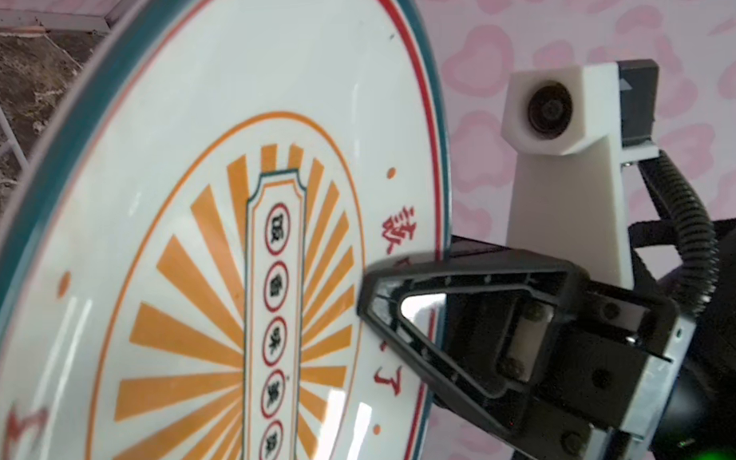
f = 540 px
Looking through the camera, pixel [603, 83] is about 9.4 inches away.
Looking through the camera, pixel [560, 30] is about 25.7 inches away.
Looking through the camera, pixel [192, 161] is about 3.8 inches away.
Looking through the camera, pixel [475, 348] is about 9.2 inches away.
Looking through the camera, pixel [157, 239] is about 3.6 inches away.
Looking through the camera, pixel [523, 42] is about 26.0 inches away.
